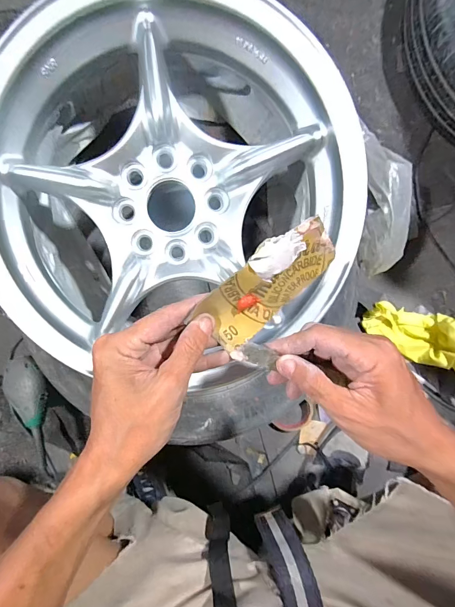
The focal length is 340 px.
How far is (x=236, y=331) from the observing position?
10.99 inches

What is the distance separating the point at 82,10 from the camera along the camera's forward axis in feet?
1.135

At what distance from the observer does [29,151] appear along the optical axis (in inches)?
15.20

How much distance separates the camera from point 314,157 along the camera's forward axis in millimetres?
409

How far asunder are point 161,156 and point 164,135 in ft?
0.125

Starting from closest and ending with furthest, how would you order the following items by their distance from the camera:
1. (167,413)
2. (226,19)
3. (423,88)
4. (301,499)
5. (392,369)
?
(167,413)
(392,369)
(226,19)
(301,499)
(423,88)

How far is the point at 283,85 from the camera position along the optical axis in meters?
0.393

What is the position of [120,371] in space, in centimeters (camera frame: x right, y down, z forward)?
(-7.2, 4.6, 22.1)

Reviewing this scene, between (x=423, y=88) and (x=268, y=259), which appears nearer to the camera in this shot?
(x=268, y=259)

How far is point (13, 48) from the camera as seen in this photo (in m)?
0.326

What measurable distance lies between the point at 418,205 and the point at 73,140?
25.31 inches

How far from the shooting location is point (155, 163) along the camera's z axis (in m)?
0.382

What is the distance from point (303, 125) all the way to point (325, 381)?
292 mm

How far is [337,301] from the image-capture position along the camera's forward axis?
534 mm

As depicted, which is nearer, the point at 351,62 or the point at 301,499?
the point at 301,499

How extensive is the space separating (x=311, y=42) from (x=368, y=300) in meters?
0.460

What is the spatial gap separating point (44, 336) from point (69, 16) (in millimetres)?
313

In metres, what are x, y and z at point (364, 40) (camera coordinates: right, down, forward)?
(0.267, -0.517, 0.751)

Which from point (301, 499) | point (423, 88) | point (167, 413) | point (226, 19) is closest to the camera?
point (167, 413)

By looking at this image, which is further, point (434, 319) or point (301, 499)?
point (434, 319)

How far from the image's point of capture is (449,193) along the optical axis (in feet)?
2.434

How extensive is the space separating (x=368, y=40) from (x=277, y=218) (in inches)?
18.89

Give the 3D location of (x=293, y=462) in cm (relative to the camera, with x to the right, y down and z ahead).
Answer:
(13.2, 32.5, 68.1)
